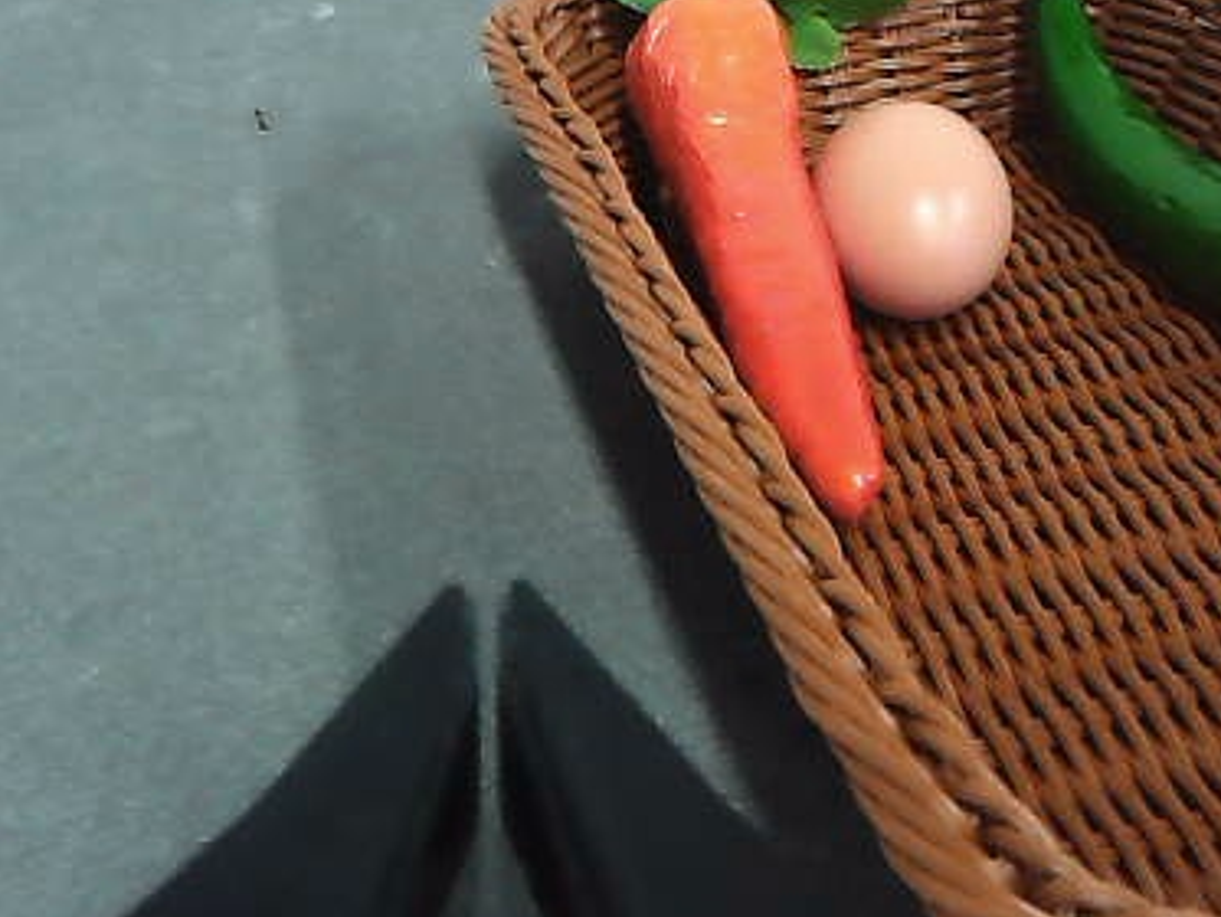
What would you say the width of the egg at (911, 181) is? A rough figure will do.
0.04 metres
